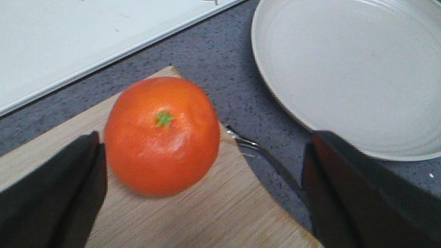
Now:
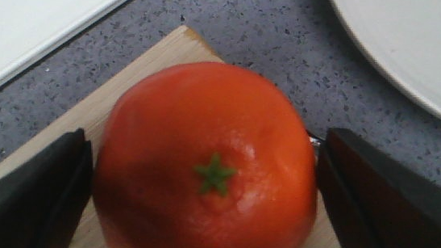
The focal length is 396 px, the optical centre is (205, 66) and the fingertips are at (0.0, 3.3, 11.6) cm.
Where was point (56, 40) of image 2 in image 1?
[95, 66]
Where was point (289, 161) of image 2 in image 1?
[201, 119]
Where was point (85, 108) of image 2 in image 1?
[104, 106]
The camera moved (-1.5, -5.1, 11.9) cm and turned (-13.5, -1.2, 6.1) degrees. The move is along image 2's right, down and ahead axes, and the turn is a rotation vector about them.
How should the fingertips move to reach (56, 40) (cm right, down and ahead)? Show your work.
Same point in image 1: (95, 66)
Lens distortion: small
Without the rotation = (95, 66) rotated by (13.5, 1.2, -6.1) degrees = (97, -17)
Disparity in y = -17 - 40 = -57 px
Pixels from centre = -17 - 66 = -83 px
Depth = (focal length * move down - pixels from centre * move ahead) / disparity = (396 * (-5.1) - (-83) * 11.9) / (-57) = (-2019.6 - (-987.7)) / (-57) = -1031.9 / (-57) = 18.1 cm
Right of the camera = (x - centre x) * depth / focal length = (56 - 205) * 18.1 / 396 = -6.8 cm
Down from the camera = (y - centre y) * depth / focal length = (40 - 66) * 18.1 / 396 = -1.2 cm
Offset = (right, down, depth) - fingertips = (-6.8, -1.2, 18.1) - (0.0, 3.3, 11.6) = (-6.8, -4.5, 6.5) cm
If I closed now, would that point be between the fingertips? no
